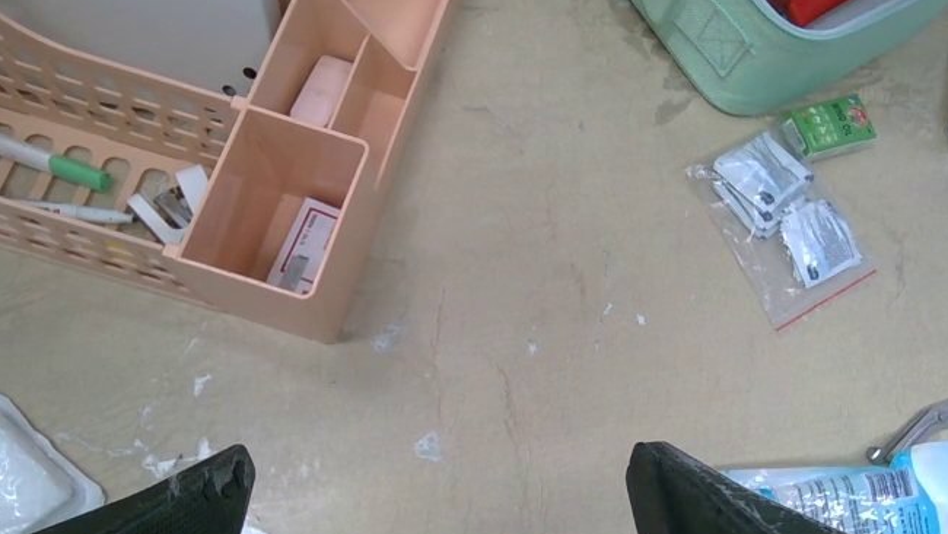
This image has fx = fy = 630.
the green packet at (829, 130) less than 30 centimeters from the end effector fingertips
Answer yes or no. No.
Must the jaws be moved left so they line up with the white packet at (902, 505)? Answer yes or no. No.
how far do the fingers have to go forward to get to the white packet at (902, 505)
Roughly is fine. 9 centimeters.
